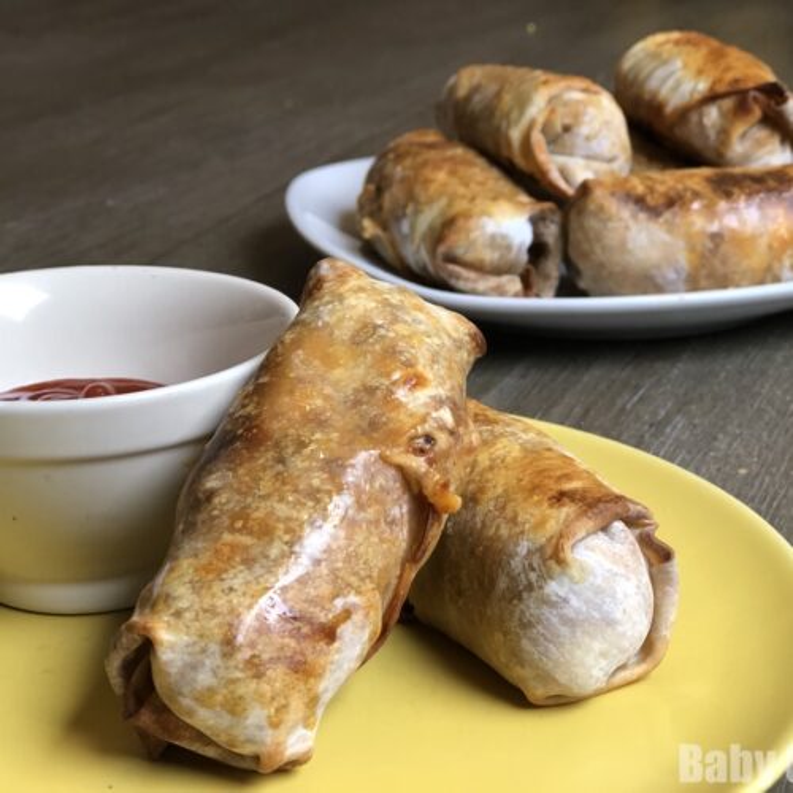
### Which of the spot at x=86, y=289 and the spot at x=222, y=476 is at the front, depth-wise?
spot at x=222, y=476

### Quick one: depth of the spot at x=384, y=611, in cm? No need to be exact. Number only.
45

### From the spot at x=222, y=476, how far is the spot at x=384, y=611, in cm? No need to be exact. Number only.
4

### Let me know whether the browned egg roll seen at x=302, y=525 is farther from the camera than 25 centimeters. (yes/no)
yes

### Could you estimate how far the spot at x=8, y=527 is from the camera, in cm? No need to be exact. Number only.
50

